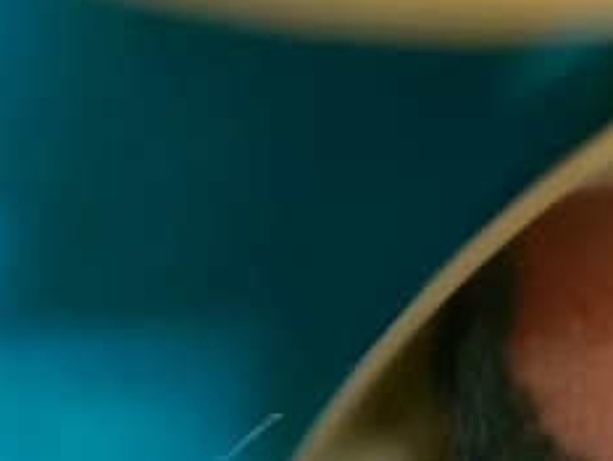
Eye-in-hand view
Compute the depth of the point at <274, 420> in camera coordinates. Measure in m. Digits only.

0.095

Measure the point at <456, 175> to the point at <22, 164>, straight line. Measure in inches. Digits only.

1.6

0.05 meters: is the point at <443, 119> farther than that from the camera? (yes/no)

yes

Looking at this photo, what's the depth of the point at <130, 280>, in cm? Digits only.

9.0

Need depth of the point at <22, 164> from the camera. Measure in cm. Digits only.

8.6

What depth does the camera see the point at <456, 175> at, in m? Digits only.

0.085

